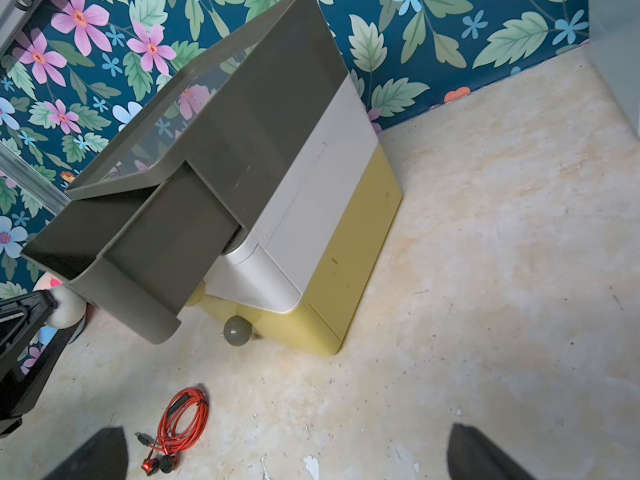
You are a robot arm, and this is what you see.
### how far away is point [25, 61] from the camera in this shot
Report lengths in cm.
about 53.8 cm

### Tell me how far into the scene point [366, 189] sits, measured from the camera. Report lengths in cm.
about 33.7 cm

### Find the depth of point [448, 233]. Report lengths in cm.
about 34.3 cm

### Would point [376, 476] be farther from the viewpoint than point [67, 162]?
nope

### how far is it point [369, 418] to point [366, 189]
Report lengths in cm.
about 18.6 cm

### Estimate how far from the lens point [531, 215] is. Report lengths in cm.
about 31.4 cm

